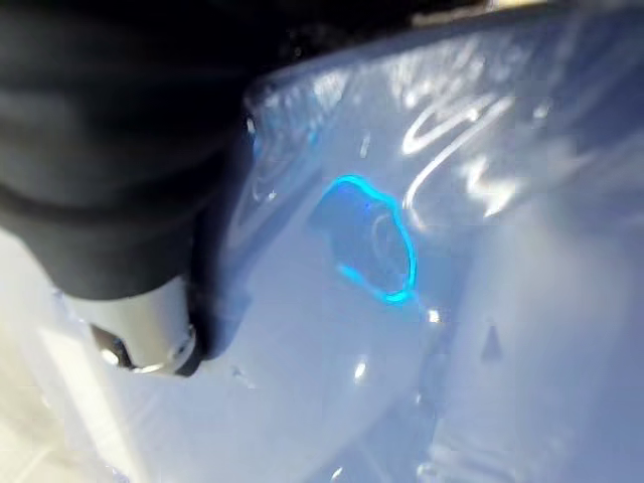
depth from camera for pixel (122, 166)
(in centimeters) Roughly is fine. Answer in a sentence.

The distance from the camera to pixel (122, 166) is 13cm.

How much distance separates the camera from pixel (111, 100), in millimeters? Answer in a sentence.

Pixel (111, 100) sits 119mm from the camera.

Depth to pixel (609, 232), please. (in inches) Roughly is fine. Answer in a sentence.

In camera coordinates, pixel (609, 232) has a depth of 5in.

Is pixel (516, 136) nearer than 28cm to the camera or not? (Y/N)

Y

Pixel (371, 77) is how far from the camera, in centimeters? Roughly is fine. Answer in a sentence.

The range from the camera to pixel (371, 77) is 14cm.

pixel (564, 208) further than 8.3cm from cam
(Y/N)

Y

